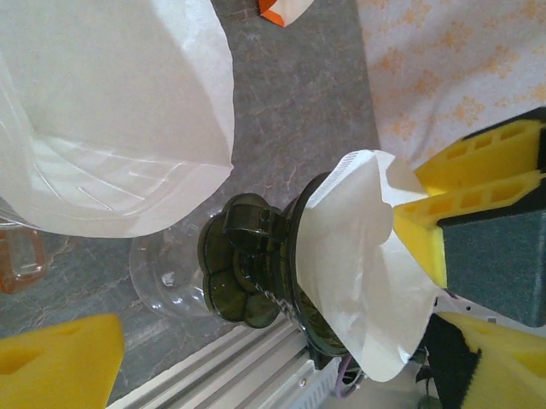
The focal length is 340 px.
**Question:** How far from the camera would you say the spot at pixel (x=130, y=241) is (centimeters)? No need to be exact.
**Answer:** The depth is 28 centimetres.

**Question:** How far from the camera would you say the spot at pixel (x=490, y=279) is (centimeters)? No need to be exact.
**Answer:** The depth is 13 centimetres.

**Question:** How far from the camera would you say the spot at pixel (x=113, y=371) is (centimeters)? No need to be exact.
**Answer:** The depth is 9 centimetres.

